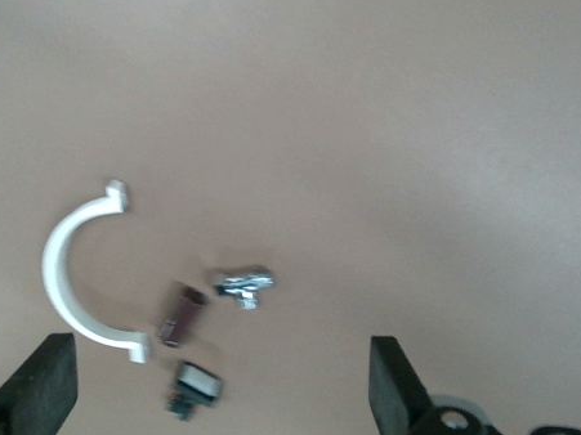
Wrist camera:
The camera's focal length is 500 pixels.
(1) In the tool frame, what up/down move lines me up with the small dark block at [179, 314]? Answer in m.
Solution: Down: 0.116m
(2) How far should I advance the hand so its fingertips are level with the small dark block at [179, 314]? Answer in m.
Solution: 0.353m
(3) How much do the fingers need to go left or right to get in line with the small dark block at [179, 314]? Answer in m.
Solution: Left: 0.069m
